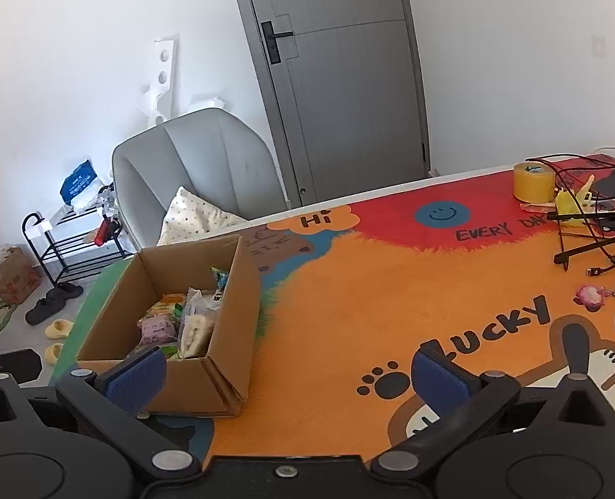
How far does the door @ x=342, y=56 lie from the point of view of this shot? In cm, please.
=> about 182.1 centimetres
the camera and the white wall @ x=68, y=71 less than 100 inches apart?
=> yes
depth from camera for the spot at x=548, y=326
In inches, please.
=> about 14.5 inches
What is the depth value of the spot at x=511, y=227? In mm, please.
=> about 537 millimetres
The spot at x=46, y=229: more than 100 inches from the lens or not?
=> no
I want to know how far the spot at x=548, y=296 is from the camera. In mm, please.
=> about 405 millimetres
